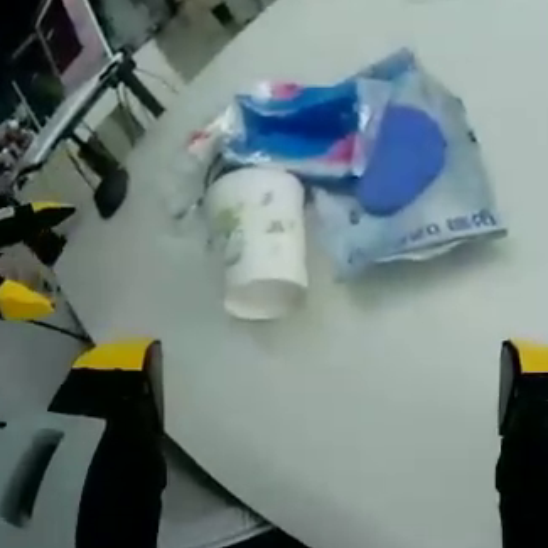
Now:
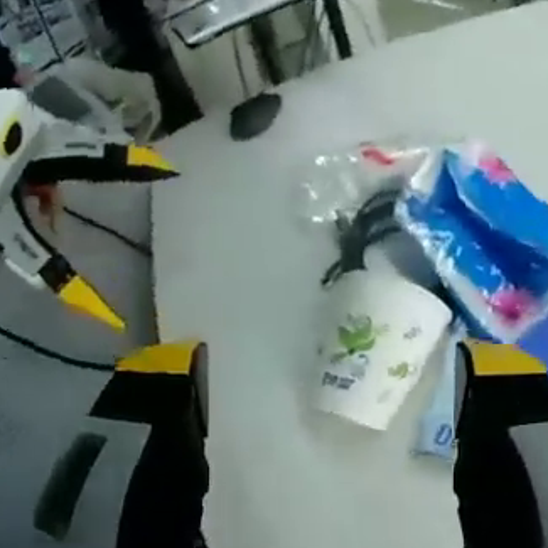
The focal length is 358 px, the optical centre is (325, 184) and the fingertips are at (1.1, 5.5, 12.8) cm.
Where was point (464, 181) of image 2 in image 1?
[263, 105]
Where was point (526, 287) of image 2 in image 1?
[350, 132]
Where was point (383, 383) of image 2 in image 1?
[268, 242]
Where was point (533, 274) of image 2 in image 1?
[348, 121]
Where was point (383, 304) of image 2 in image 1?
[231, 193]
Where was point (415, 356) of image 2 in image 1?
[282, 213]
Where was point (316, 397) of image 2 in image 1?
[225, 287]
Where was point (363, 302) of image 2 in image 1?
[218, 202]
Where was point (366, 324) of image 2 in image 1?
[227, 212]
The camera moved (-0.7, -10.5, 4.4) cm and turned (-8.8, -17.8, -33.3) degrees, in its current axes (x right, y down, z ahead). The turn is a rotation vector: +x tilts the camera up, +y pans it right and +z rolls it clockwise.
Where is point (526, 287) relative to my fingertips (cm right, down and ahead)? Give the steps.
In image 1: (350, 132)
Lens distortion: too large to triangulate
Estimated depth ≈ 20.0 cm
Right of the camera ≈ 13.2 cm
Down from the camera ≈ 6.8 cm
Offset = (right, down, depth) - fingertips = (13.2, 6.8, 20.0) - (1.1, 5.5, 12.8) = (12.1, 1.3, 7.2) cm
Between the fingers? no
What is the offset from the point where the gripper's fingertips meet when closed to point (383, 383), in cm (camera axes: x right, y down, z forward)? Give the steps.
In image 1: (268, 242)
Lens distortion: too large to triangulate
Estimated depth ≈ 16.1 cm
Right of the camera ≈ 3.0 cm
Down from the camera ≈ 10.2 cm
Offset = (right, down, depth) - fingertips = (3.0, 10.2, 16.1) - (1.1, 5.5, 12.8) = (1.9, 4.7, 3.3) cm
Between the fingers? no
